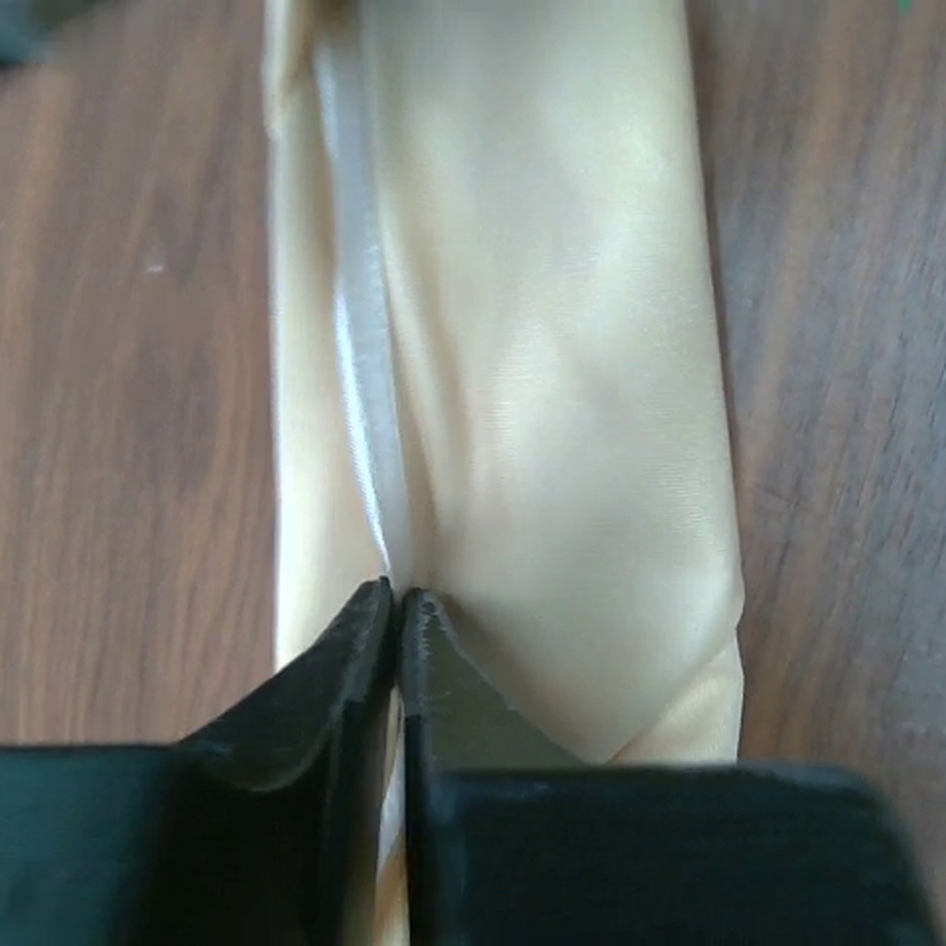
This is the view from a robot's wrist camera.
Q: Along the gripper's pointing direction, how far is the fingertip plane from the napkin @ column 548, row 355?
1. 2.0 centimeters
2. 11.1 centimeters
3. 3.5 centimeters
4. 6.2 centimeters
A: 3
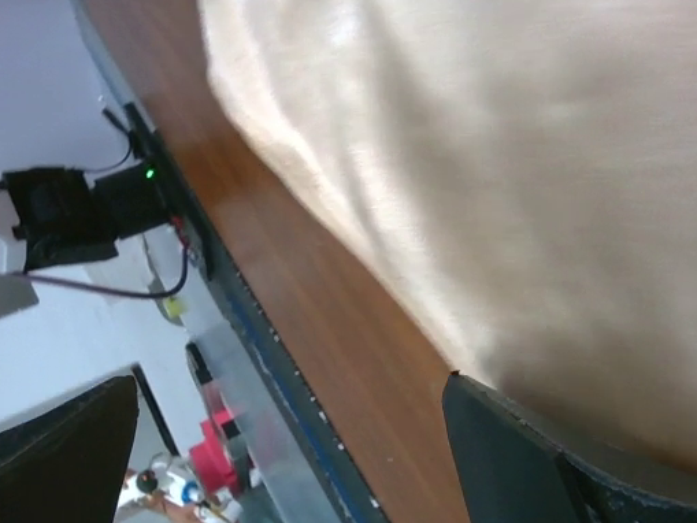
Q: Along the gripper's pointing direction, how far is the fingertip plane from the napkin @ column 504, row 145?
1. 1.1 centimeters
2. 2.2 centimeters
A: 2
